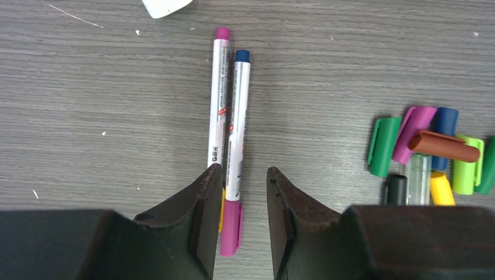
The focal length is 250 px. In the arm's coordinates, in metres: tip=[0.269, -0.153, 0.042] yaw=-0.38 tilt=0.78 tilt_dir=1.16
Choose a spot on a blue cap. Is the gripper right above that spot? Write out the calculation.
Blue cap: pixel (241, 53)
Where the gripper would land: (242, 165)
Error right in the image ≈ -0.001 m
Error up in the image ≈ 0.073 m
Image right, in the arm's axes = (cos(yaw), sin(yaw)) = (cos(-0.38), sin(-0.38)) = (0.929, -0.371)
Image up, in the arm's axes = (-sin(yaw), cos(yaw)) = (0.371, 0.929)
Move = error right × image right + error up × image up = -0.001 × (0.929, -0.371) + 0.073 × (0.371, 0.929) = (0.026, 0.068) m
New position = tip + move = (0.269, -0.153) + (0.026, 0.068) = (0.295, -0.085) m
Distance to move = √(0.026² + 0.068²) = 0.073 m
Lined up (within 0.02 m)? 0.073 ≥ 0.02, so no
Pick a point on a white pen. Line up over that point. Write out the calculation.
White pen: pixel (232, 211)
Where the gripper would land: (242, 165)
Error right in the image ≈ -0.007 m
Error up in the image ≈ -0.032 m
Image right, in the arm's axes = (cos(yaw), sin(yaw)) = (cos(-0.38), sin(-0.38)) = (0.929, -0.371)
Image up, in the arm's axes = (-sin(yaw), cos(yaw)) = (0.371, 0.929)
Move = error right × image right + error up × image up = -0.007 × (0.929, -0.371) + (-0.032) × (0.371, 0.929) = (-0.018, -0.027) m
New position = tip + move = (0.269, -0.153) + (-0.018, -0.027) = (0.251, -0.180) m
Distance to move = √((-0.018)² + (-0.027)²) = 0.032 m
Already lined up (within 0.02 m)? 0.032 ≥ 0.02, so no
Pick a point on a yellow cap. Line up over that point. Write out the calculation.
Yellow cap: pixel (441, 189)
Where the gripper would land: (242, 165)
Error right in the image ≈ 0.135 m
Error up in the image ≈ -0.017 m
Image right, in the arm's axes = (cos(yaw), sin(yaw)) = (cos(-0.38), sin(-0.38)) = (0.929, -0.371)
Image up, in the arm's axes = (-sin(yaw), cos(yaw)) = (0.371, 0.929)
Move = error right × image right + error up × image up = 0.135 × (0.929, -0.371) + (-0.017) × (0.371, 0.929) = (0.119, -0.066) m
New position = tip + move = (0.269, -0.153) + (0.119, -0.066) = (0.388, -0.219) m
Distance to move = √(0.119² + (-0.066)²) = 0.136 m
Already lined up (within 0.02 m)? 0.136 ≥ 0.02, so no
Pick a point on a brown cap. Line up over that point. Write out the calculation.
Brown cap: pixel (430, 143)
Where the gripper would land: (242, 165)
Error right in the image ≈ 0.116 m
Error up in the image ≈ 0.017 m
Image right, in the arm's axes = (cos(yaw), sin(yaw)) = (cos(-0.38), sin(-0.38)) = (0.929, -0.371)
Image up, in the arm's axes = (-sin(yaw), cos(yaw)) = (0.371, 0.929)
Move = error right × image right + error up × image up = 0.116 × (0.929, -0.371) + 0.017 × (0.371, 0.929) = (0.114, -0.027) m
New position = tip + move = (0.269, -0.153) + (0.114, -0.027) = (0.383, -0.180) m
Distance to move = √(0.114² + (-0.027)²) = 0.117 m
Already lined up (within 0.02 m)? 0.117 ≥ 0.02, so no
